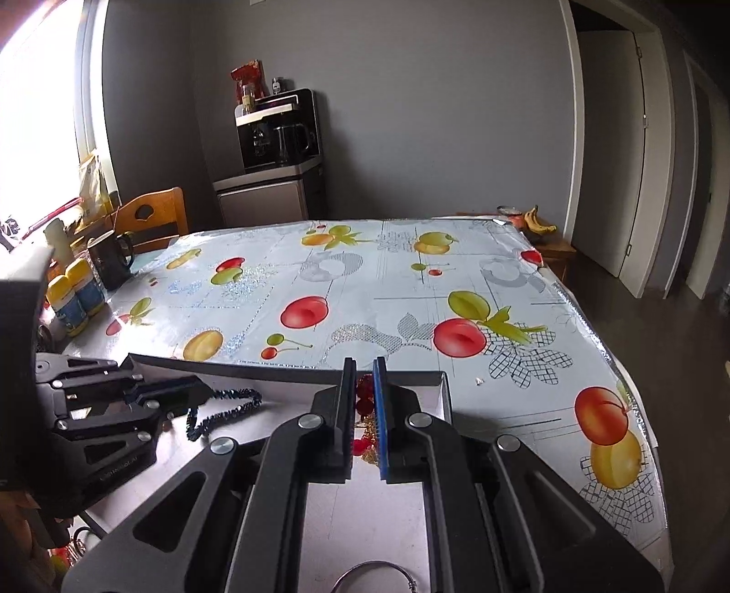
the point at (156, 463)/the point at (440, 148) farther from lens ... the point at (440, 148)
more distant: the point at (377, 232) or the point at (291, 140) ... the point at (291, 140)
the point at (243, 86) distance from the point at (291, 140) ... 15.3 in
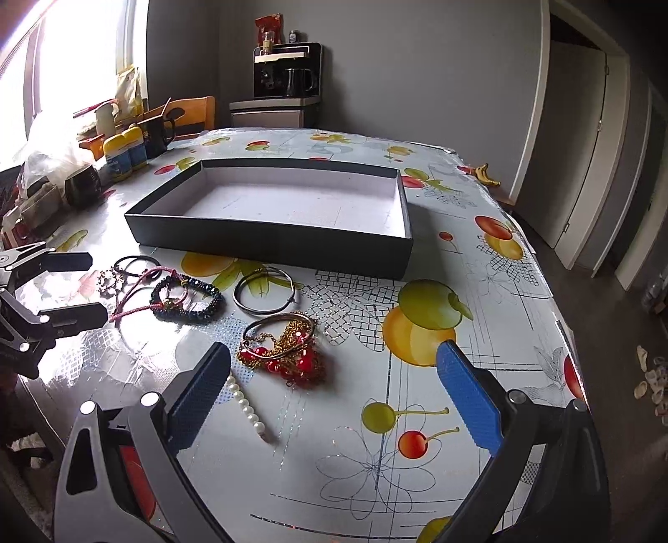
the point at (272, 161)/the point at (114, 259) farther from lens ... the point at (272, 161)
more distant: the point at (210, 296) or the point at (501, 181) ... the point at (501, 181)
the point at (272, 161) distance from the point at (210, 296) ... 8.5 in
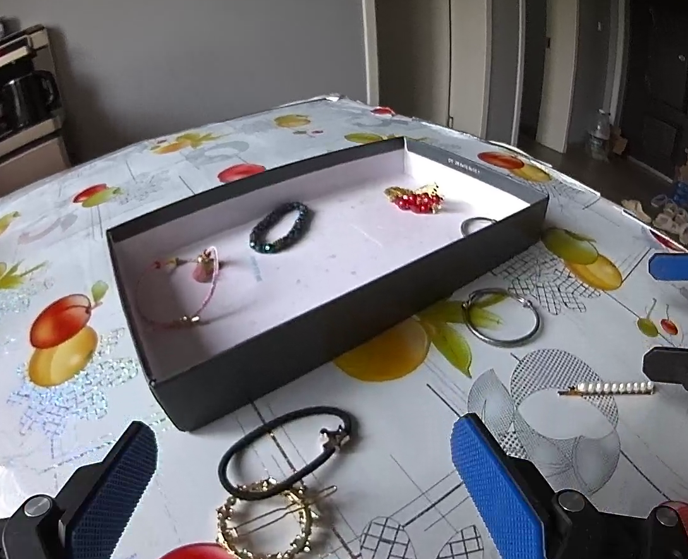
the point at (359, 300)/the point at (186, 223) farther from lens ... the point at (186, 223)
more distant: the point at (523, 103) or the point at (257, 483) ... the point at (523, 103)
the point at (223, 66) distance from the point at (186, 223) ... 50.9 in
